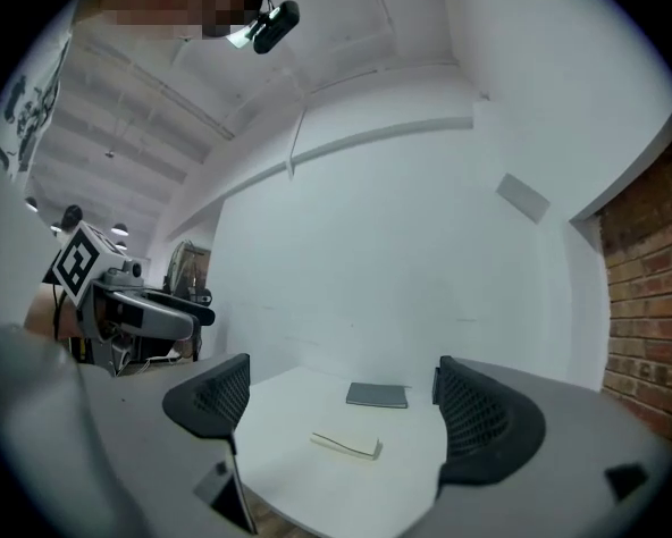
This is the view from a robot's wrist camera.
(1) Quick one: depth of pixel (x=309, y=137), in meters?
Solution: 1.207 meters
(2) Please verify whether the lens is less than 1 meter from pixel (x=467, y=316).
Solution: yep
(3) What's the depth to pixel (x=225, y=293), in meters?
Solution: 1.394 meters
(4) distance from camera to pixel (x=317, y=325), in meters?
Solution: 0.902 meters
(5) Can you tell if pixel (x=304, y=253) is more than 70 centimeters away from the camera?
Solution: yep
